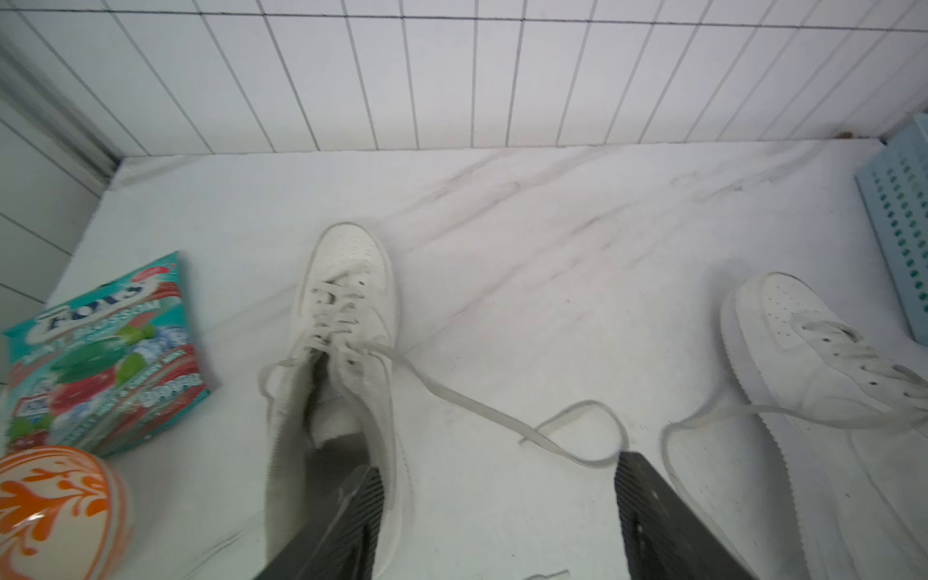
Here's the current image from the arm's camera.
<question>depth from camera for the shoe seen at [807, 365]</question>
<answer>Around 0.260 metres.</answer>
<question>please estimate depth for the candy bag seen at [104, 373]</question>
<answer>Around 0.251 metres.</answer>
<question>Sideways distance, fingertips to the shoe seen at [807, 365]?</question>
<answer>Right: 0.262 metres.</answer>
<question>lateral delta fingertips to the candy bag</question>
<answer>Left: 0.291 metres.</answer>
